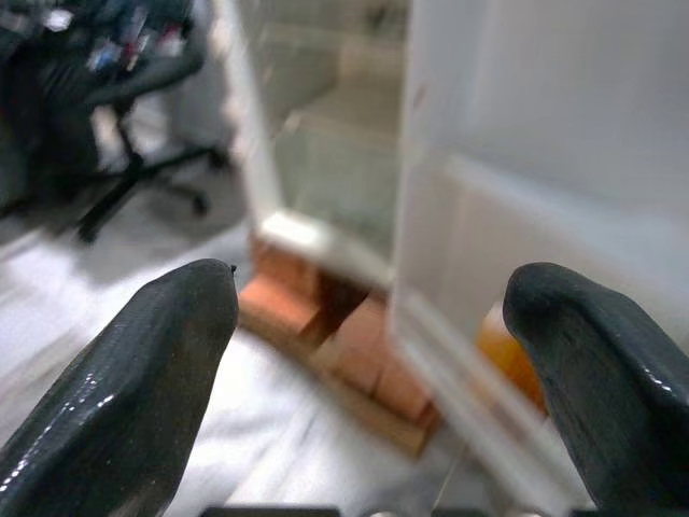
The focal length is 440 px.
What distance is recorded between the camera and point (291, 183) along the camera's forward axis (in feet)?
3.171

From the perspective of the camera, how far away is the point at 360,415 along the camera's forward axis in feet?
2.905

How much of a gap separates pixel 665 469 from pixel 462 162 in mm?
429

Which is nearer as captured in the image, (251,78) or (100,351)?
(100,351)

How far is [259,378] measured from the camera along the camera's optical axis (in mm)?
984

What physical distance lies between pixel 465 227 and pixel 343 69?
24.54 inches

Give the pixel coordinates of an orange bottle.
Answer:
[506,354]

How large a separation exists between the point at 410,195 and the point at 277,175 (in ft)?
1.674

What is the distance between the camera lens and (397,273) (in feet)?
2.005

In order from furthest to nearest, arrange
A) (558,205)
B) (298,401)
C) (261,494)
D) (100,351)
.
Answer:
1. (298,401)
2. (261,494)
3. (558,205)
4. (100,351)

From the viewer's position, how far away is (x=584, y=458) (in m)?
0.074

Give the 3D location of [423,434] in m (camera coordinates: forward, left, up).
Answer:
(0.849, -0.148, -0.343)

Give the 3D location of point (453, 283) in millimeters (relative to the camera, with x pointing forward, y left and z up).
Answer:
(629, -153, -35)

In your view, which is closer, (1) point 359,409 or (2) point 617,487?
(2) point 617,487

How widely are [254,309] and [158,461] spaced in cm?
100.5

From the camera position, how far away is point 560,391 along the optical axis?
0.265ft

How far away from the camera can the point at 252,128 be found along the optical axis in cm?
86.4

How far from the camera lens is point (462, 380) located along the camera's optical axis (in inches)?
22.68
